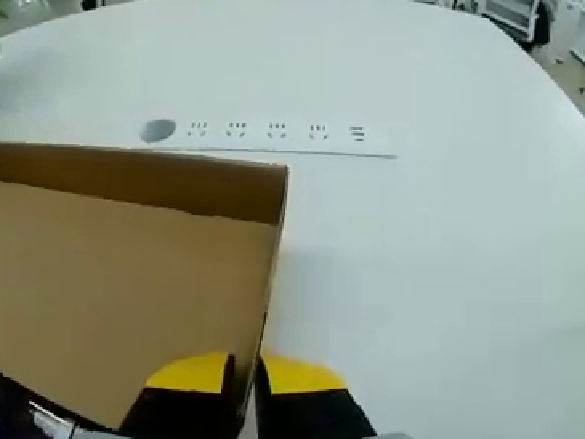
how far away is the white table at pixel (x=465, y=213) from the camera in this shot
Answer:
~0.28 m
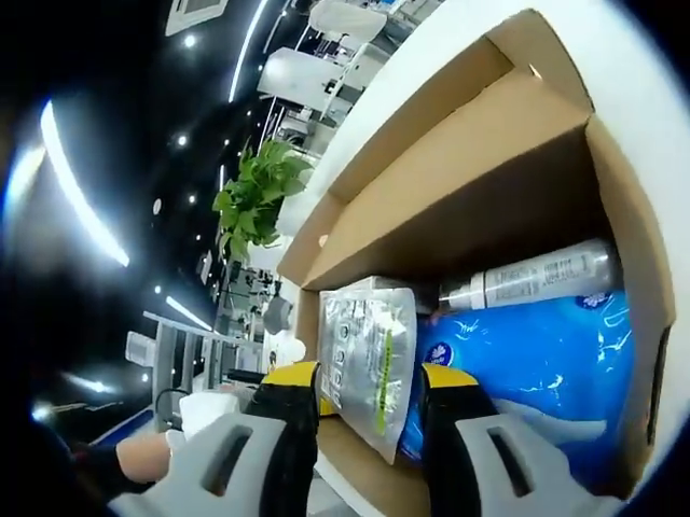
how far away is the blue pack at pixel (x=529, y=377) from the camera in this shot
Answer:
~0.06 m
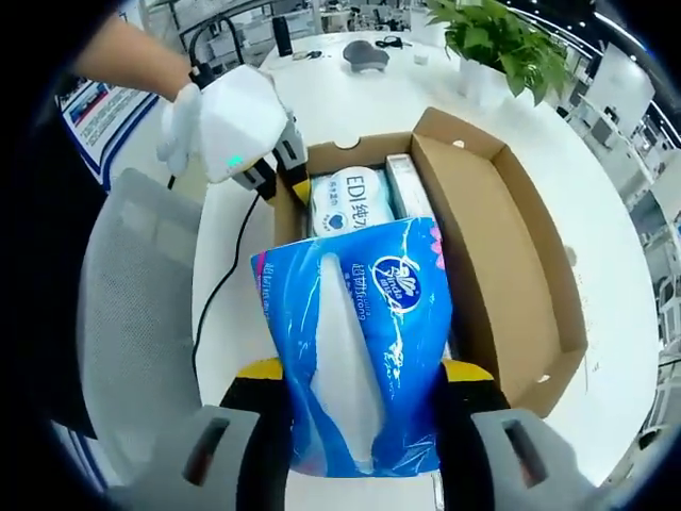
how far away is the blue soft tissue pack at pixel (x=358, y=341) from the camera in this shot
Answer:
~0.08 m
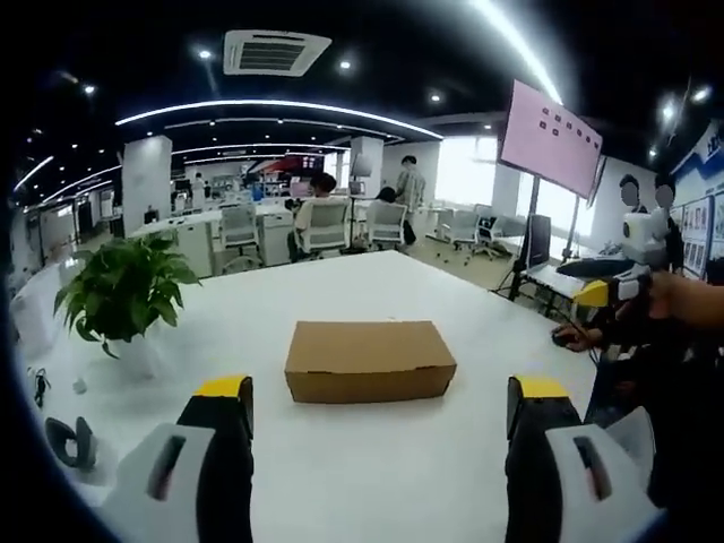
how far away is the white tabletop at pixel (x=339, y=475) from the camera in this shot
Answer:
~0.25 m
